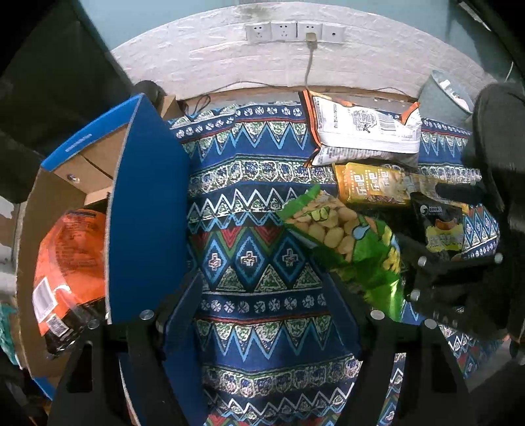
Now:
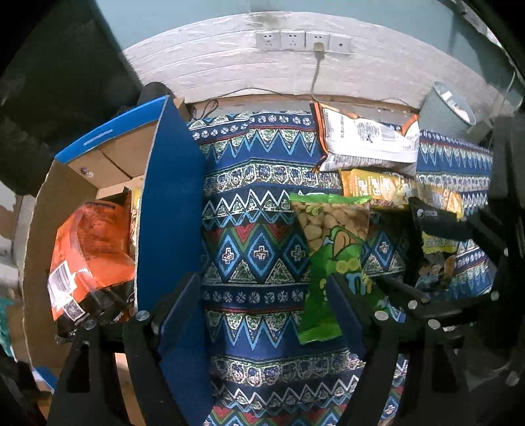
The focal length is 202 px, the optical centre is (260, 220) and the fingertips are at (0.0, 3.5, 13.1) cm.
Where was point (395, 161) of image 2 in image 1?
[395, 152]
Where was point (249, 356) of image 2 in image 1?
[241, 367]
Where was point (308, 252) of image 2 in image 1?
[301, 256]
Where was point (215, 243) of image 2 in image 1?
[200, 249]
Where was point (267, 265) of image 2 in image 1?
[257, 272]
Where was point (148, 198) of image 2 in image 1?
[119, 206]
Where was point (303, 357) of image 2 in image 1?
[298, 367]
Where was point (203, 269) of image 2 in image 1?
[190, 276]
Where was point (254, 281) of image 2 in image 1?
[243, 290]
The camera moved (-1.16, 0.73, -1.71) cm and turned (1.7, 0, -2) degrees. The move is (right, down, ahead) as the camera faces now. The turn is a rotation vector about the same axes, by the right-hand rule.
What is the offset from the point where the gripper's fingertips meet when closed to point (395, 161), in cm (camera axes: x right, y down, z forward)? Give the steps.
In image 1: (395, 152)
Lens distortion: too large to triangulate
Depth ≈ 18.2 cm
Right of the camera ≈ 15.1 cm
Down from the camera ≈ -6.6 cm
From the fingertips = (right, down, depth) - fingertips = (15.1, -6.6, 18.2) - (0.0, 3.5, 13.1) = (15.1, -10.1, 5.1) cm
Between the fingers? no
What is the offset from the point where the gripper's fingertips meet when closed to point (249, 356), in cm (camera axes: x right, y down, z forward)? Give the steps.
In image 1: (241, 367)
Lens distortion: too large to triangulate
Depth ≈ 15.9 cm
Right of the camera ≈ -1.1 cm
Down from the camera ≈ 12.9 cm
From the fingertips = (right, down, depth) - fingertips = (-1.1, 12.9, 15.9) - (0.0, 3.5, 13.1) = (-1.1, 9.4, 2.8) cm
Between the fingers? no
